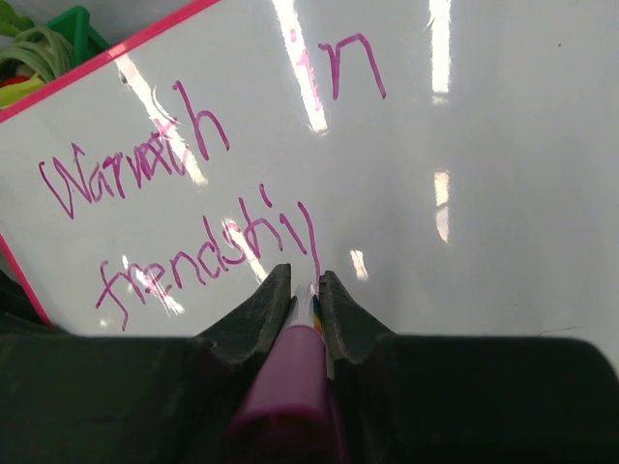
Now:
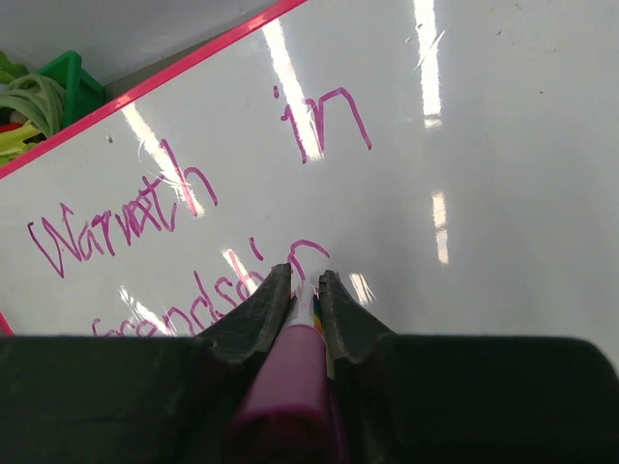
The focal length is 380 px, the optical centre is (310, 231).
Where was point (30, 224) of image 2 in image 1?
[41, 164]
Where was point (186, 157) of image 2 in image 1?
[199, 99]
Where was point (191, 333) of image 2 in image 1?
[198, 279]
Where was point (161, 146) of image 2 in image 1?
[174, 88]
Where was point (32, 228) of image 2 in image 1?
[43, 168]
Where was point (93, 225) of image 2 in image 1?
[104, 167]
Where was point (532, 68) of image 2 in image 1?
[551, 19]
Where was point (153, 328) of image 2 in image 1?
[160, 271]
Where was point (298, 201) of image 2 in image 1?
[309, 148]
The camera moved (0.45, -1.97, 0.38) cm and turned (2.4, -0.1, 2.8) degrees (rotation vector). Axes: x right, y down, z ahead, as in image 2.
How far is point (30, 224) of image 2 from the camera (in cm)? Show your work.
Same point in image 1: (41, 164)
Lens distortion: small
Without the rotation = (41, 164) rotated by (-2.4, 0.1, -2.8) degrees = (41, 193)
Parallax in y = 193 - 224 = -31 px
Pixels from centre = 193 - 231 = -38 px
Depth = (focal length * move down - pixels from centre * move ahead) / parallax = (380 * (-1.97) - (-38) * 0.38) / (-31) = (-748.6 - (-14.44)) / (-31) = -734.16 / (-31) = 23.7 cm
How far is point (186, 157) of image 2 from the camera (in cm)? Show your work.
Same point in image 1: (199, 99)
Lens distortion: small
Without the rotation = (199, 99) rotated by (-2.4, 0.1, -2.8) degrees = (195, 122)
Parallax in y = 122 - 157 = -35 px
Pixels from centre = 122 - 231 = -109 px
Depth = (focal length * move down - pixels from centre * move ahead) / parallax = (380 * (-1.97) - (-109) * 0.38) / (-35) = (-748.6 - (-41.42)) / (-35) = -707.18 / (-35) = 20.2 cm
